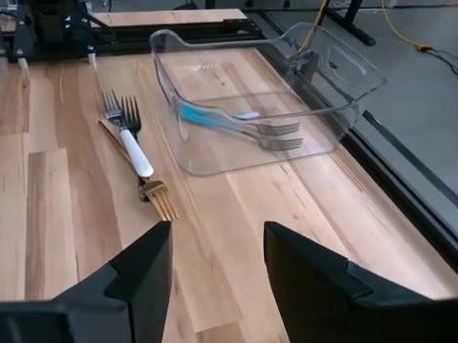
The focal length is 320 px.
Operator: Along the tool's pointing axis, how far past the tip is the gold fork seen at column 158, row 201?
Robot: Close to 21.9 cm.
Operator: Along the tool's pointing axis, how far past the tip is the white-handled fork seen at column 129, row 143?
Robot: Close to 28.6 cm.
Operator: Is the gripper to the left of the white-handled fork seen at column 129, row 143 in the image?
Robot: No
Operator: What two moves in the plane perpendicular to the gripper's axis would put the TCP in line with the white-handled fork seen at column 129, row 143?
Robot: Move the gripper 8.9 cm left and 4.4 cm down.
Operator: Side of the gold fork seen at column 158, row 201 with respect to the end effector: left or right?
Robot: From what I can see, left.
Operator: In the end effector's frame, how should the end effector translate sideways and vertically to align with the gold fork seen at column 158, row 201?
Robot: Aligning the claw with the gold fork seen at column 158, row 201 in gripper coordinates takes 4.7 cm left and 9.0 cm down.
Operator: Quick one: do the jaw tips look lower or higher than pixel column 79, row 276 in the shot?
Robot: The jaw tips are higher in the shot.
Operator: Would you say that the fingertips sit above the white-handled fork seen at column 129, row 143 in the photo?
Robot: No.
